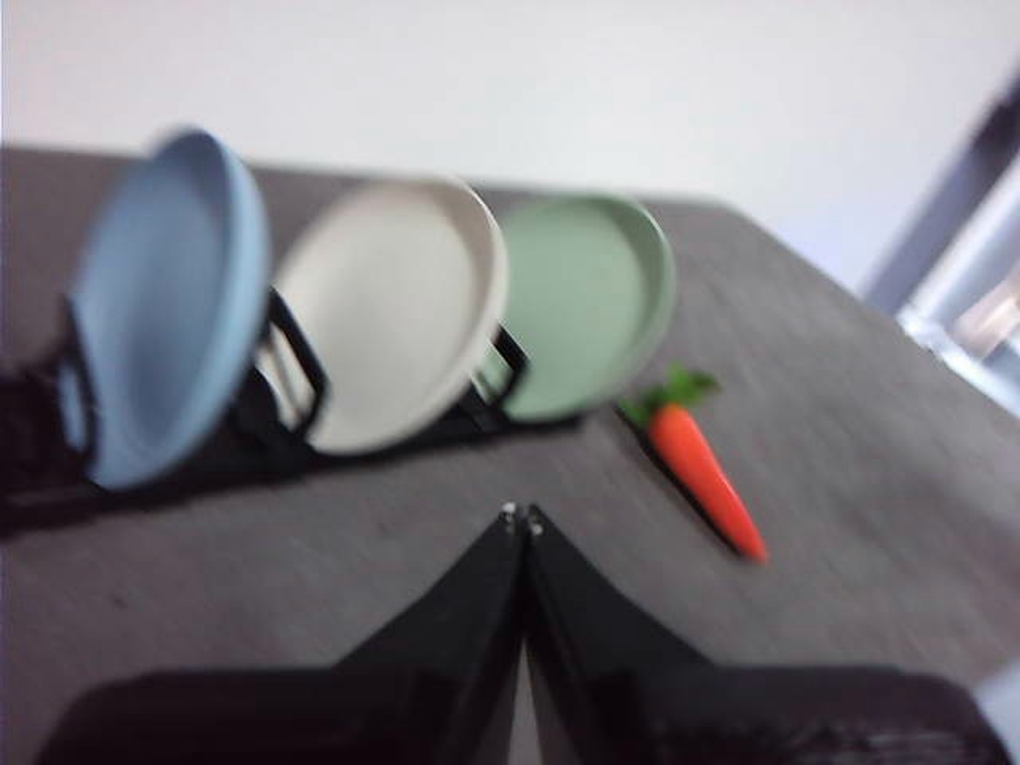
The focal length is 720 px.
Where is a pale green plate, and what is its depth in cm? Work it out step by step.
Pixel: (593, 279)
Edge pixels: (586, 196), (592, 405)
Size in pixels = sqrt((592 - 586)^2 + (405 - 196)^2) = 209 px
Actual size: about 17.3 cm
Distance = focal length * actual size / size in pixels = 720 * 17.3 / 209 = 59.6 cm
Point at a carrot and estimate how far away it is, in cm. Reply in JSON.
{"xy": [660, 413], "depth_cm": 59.3}
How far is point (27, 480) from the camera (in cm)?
38.5
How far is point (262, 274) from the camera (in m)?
0.342
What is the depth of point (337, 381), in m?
0.489
